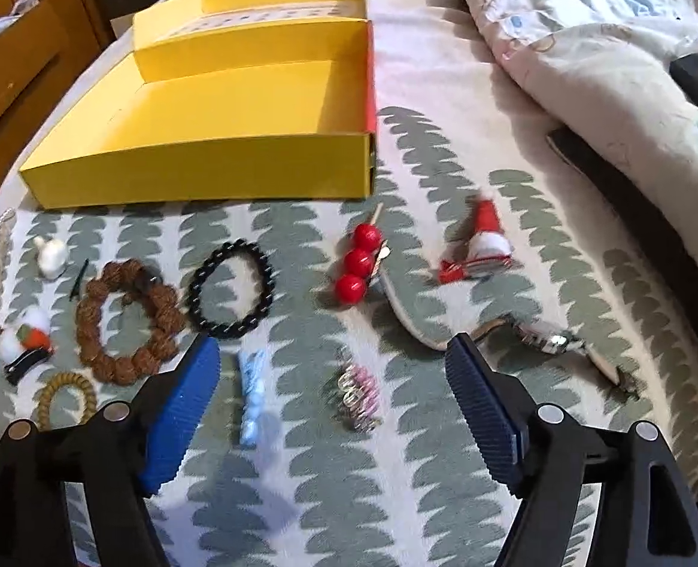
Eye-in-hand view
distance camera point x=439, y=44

It's 41 cm away.

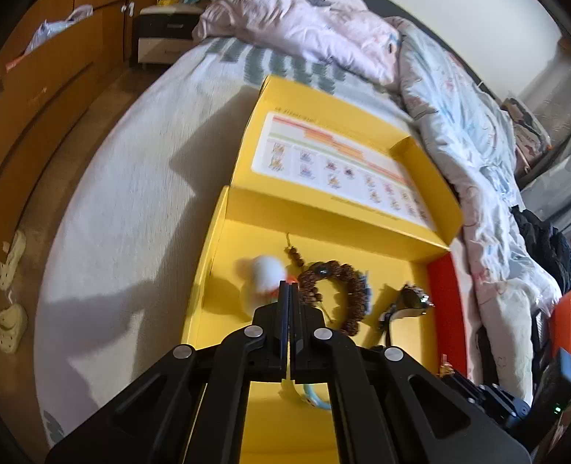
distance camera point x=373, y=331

It's 23 cm away.

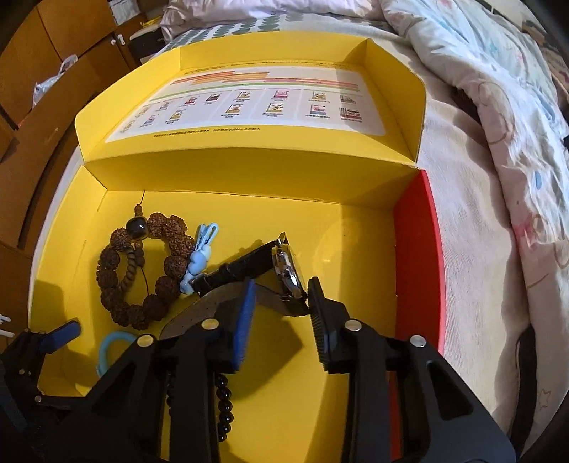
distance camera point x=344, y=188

It's 16 cm away.

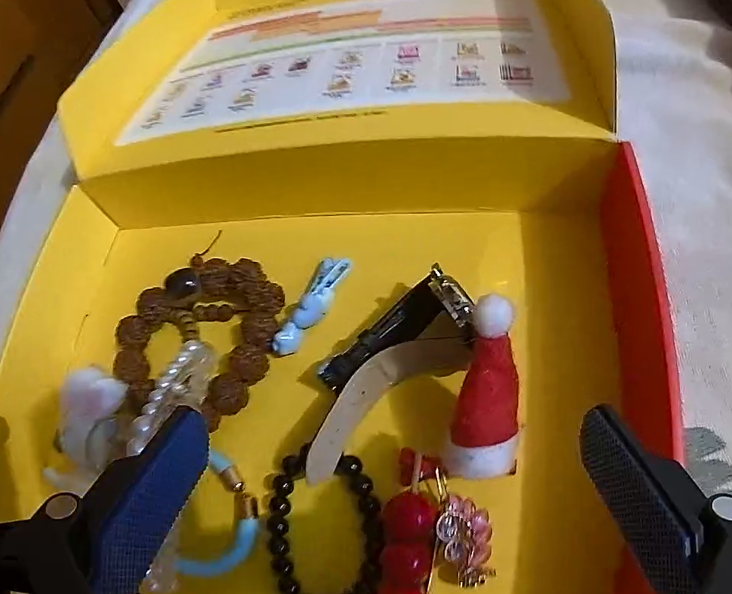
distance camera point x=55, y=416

It's 25 cm away.

